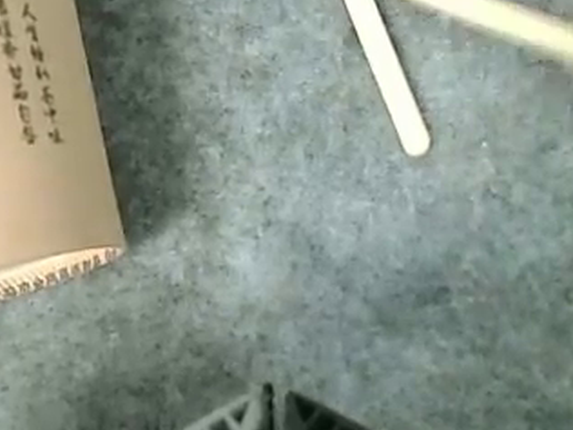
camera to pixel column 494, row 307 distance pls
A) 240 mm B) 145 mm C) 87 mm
B) 145 mm
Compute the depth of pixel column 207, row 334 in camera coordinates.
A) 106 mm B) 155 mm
B) 155 mm
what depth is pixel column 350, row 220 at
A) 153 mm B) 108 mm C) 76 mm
A) 153 mm
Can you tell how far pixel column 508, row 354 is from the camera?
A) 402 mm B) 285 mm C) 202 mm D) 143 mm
D) 143 mm
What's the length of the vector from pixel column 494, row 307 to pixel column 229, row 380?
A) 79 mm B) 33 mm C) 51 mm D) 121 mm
C) 51 mm
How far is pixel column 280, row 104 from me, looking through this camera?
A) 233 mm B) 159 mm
B) 159 mm
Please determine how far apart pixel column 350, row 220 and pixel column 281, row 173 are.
16 mm
